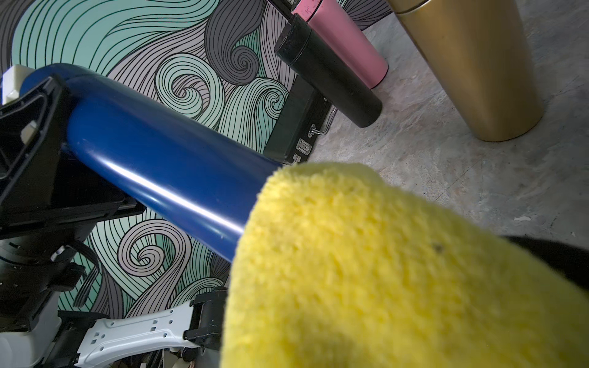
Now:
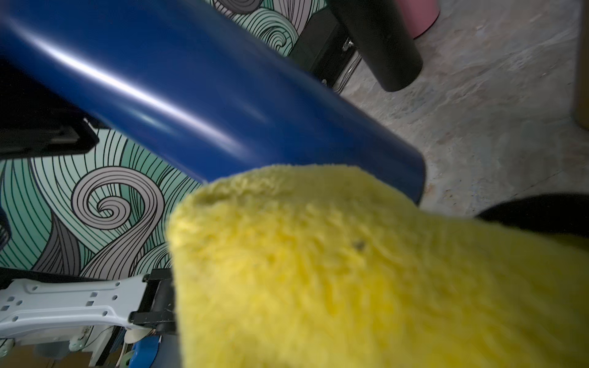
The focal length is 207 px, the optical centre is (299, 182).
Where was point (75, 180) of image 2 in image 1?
[120, 235]
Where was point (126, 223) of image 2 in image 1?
[160, 268]
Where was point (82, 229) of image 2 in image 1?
[126, 278]
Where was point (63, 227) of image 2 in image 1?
[110, 279]
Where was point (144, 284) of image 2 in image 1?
[192, 308]
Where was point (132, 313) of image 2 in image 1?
[185, 331]
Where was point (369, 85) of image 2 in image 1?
[347, 124]
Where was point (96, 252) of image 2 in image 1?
[136, 298]
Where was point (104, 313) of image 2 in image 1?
[164, 335]
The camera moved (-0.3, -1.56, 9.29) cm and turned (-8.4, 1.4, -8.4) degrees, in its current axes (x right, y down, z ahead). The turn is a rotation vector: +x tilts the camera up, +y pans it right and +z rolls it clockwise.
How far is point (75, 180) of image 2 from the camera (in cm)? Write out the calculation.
Same point in image 1: (120, 235)
Lens distortion: small
Without the rotation = (120, 235) rotated by (8.4, -1.4, 8.4) degrees = (111, 178)
Parallax in x = 111 - 75 = 36 px
Pixels from centre = 111 - 299 = -188 px
Depth = (focal length * move right - pixels from centre * move ahead) / parallax = (207 * (-0.3) - (-188) * 9.29) / 36 = (-62.1 - (-1746.52)) / 36 = 1684.42 / 36 = 46.8 cm
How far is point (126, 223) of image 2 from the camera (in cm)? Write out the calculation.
Same point in image 1: (160, 268)
Lens distortion: small
Without the rotation = (160, 268) rotated by (8.4, -1.4, 8.4) degrees = (150, 215)
Parallax in x = 150 - 126 = 24 px
Pixels from centre = 150 - 299 = -149 px
Depth = (focal length * move right - pixels from centre * move ahead) / parallax = (207 * (-0.3) - (-149) * 9.29) / 24 = (-62.1 - (-1384.21)) / 24 = 1322.11 / 24 = 55.1 cm
